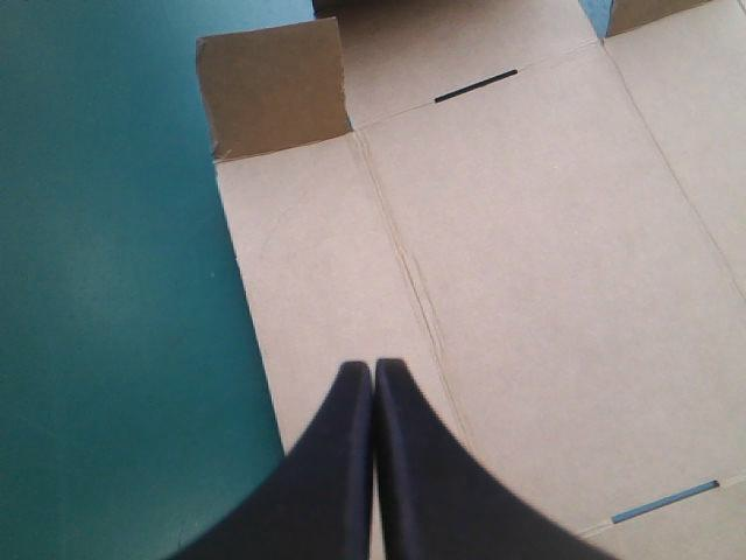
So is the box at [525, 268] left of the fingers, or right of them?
right
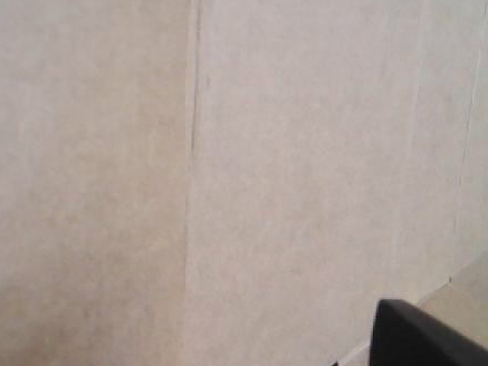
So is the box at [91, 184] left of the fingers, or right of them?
left
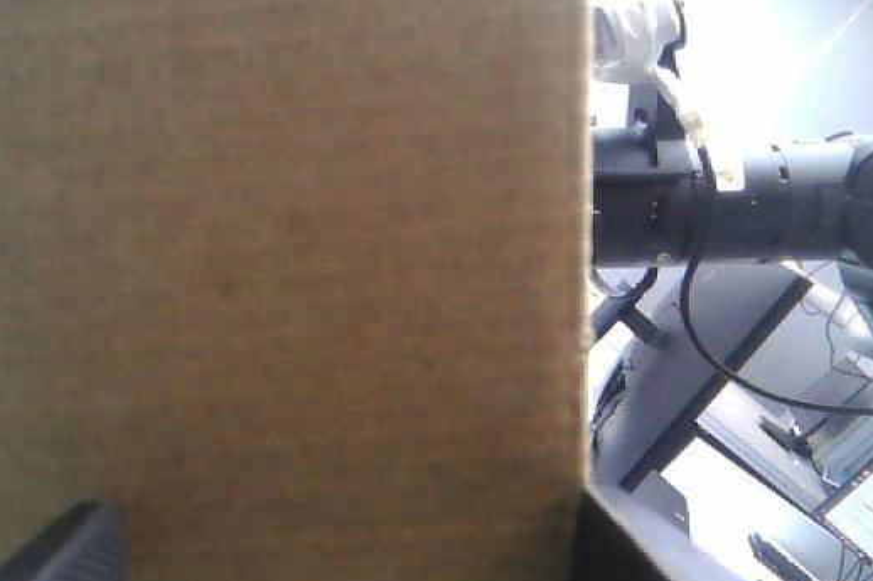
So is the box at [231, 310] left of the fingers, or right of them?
left
